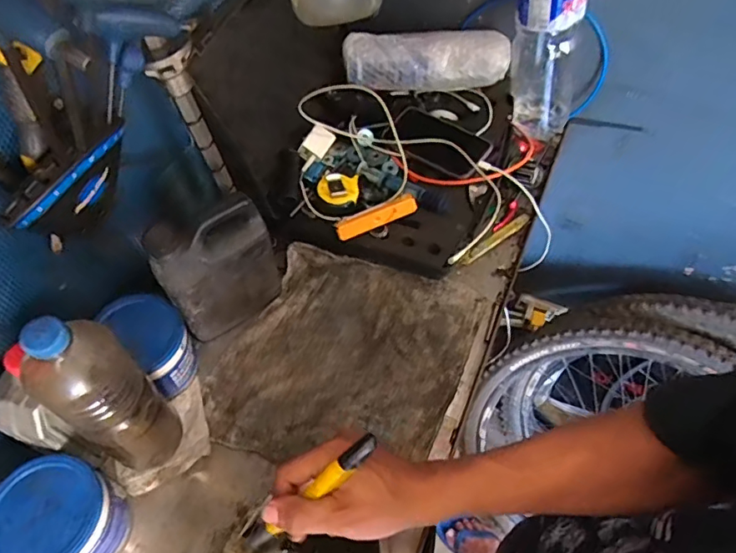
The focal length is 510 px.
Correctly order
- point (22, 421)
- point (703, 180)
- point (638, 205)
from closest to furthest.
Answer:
point (22, 421) → point (703, 180) → point (638, 205)

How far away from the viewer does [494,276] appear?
0.708 metres

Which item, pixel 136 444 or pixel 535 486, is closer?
pixel 535 486

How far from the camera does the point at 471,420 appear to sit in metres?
1.161

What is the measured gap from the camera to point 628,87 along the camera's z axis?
2.495 feet

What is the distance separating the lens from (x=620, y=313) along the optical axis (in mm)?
1009

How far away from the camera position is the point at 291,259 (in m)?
0.726

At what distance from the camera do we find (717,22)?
619 millimetres

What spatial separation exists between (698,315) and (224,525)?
87.0 centimetres

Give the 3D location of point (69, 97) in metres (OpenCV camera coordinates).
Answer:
(-0.228, -0.137, 0.391)

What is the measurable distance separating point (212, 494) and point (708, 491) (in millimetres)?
473

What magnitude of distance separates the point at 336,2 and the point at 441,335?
0.431 meters

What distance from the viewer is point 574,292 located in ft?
3.916

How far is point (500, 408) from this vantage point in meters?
1.225

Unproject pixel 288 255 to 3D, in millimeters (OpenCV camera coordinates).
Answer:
(-113, -30, 725)

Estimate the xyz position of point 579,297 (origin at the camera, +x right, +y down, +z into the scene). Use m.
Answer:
(0.500, 0.050, 1.212)

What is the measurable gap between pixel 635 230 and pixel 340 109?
0.602m

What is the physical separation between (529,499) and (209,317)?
0.401 m

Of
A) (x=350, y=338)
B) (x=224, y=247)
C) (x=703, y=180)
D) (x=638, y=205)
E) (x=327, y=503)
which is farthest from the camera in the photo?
(x=638, y=205)

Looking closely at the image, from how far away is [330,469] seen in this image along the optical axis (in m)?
0.390

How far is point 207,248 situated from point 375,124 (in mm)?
350

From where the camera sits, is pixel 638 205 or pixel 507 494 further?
pixel 638 205
